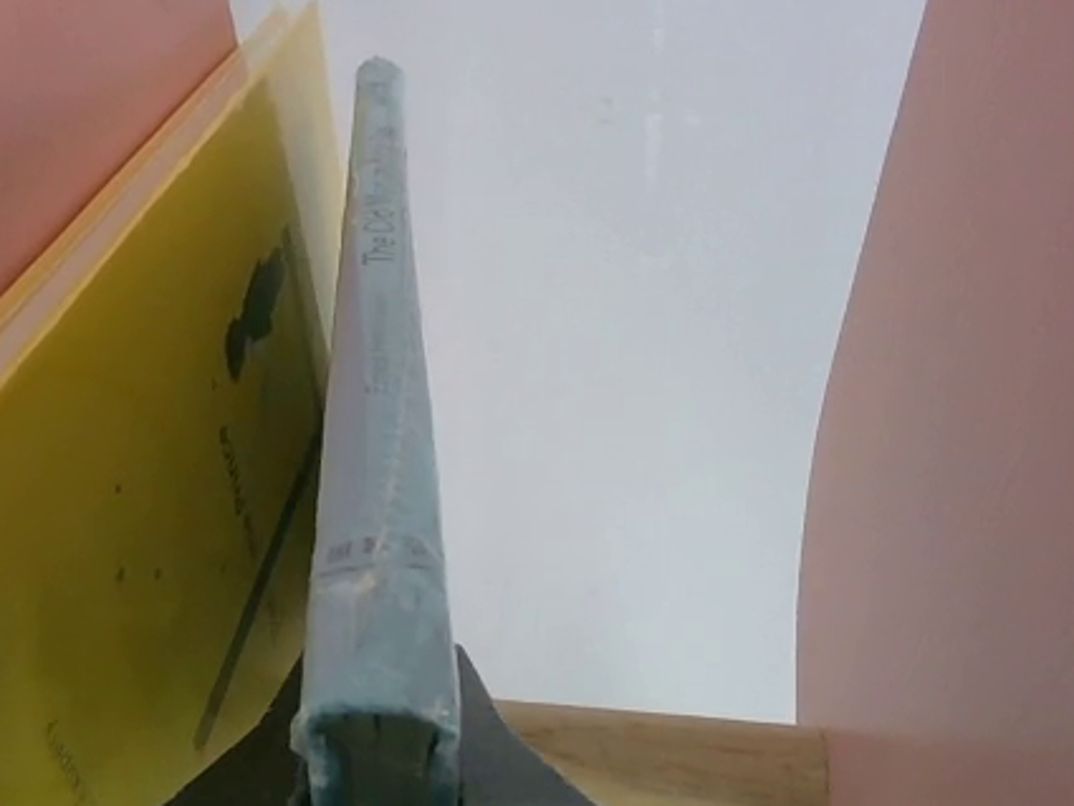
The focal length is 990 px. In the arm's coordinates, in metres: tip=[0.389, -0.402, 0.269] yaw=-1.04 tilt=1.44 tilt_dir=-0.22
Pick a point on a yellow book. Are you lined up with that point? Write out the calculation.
Yellow book: pixel (79, 567)
Spot straight below the gripper: (102, 658)
Error right in the image ~ -0.006 m
Error up in the image ~ 0.015 m
Image right, in the arm's axes = (cos(yaw), sin(yaw)) = (cos(-1.04), sin(-1.04)) = (0.506, -0.862)
Image up, in the arm's axes = (-sin(yaw), cos(yaw)) = (0.862, 0.506)
Move = error right * image right + error up * image up = -0.006 * (0.506, -0.862) + 0.015 * (0.862, 0.506) = (0.010, 0.013) m
Goal = tip + move = (0.389, -0.402) + (0.010, 0.013) = (0.399, -0.389) m
Distance to move = sqrt(0.010**2 + 0.013**2) = 0.016 m
Lined up (within 0.02 m)? 0.016 < 0.02, so yes
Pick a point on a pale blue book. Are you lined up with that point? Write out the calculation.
Pale blue book: pixel (377, 440)
Spot straight below the gripper: (102, 658)
Error right in the image ~ -0.039 m (measured in the arm's xy plane; from this camera angle, the point appears right of the landing spot)
Error up in the image ~ 0.032 m
Image right, in the arm's axes = (cos(yaw), sin(yaw)) = (cos(-1.04), sin(-1.04)) = (0.506, -0.862)
Image up, in the arm's axes = (-sin(yaw), cos(yaw)) = (0.862, 0.506)
Move = error right * image right + error up * image up = -0.039 * (0.506, -0.862) + 0.032 * (0.862, 0.506) = (0.008, 0.050) m
Goal = tip + move = (0.389, -0.402) + (0.008, 0.050) = (0.397, -0.352) m
Distance to move = sqrt(0.008**2 + 0.050**2) = 0.051 m
Lined up (within 0.02 m)? 0.051 >= 0.02, so no
